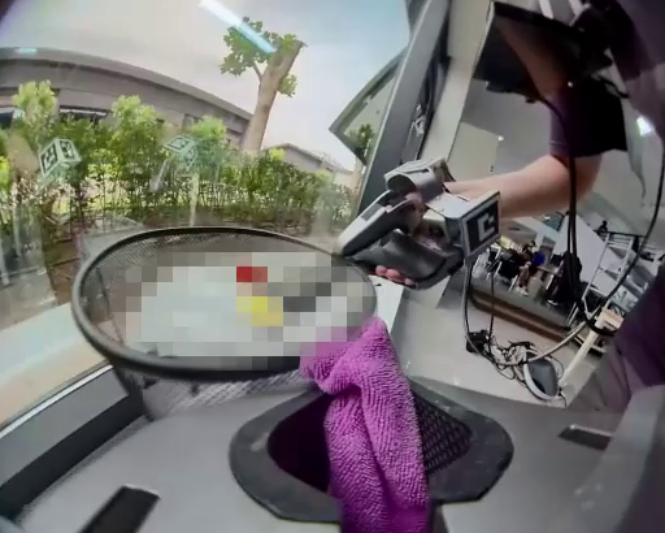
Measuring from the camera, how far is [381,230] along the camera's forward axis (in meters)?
0.222

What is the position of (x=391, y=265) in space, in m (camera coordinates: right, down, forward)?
(0.068, -0.001, 0.220)

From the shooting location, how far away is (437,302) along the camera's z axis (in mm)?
1651

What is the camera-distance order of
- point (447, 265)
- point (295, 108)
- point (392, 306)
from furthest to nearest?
1. point (392, 306)
2. point (295, 108)
3. point (447, 265)

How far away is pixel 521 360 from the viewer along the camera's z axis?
935mm

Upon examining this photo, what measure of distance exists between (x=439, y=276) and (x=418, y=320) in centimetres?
147.5

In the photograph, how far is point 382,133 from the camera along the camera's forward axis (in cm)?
84.0

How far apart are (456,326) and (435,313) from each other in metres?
0.226

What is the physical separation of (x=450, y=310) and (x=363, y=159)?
5.439 feet

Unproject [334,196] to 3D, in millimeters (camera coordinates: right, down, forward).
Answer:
(4, -301, 835)

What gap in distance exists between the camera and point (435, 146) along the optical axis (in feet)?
4.787

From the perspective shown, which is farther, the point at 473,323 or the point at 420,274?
the point at 473,323

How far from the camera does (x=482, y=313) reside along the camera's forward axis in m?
1.885

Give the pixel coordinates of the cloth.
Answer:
(374, 447)

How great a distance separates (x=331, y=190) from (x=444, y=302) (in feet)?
5.862

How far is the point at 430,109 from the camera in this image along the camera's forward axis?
4.365ft

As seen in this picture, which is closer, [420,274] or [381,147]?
[420,274]

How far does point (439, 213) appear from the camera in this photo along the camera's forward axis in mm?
174
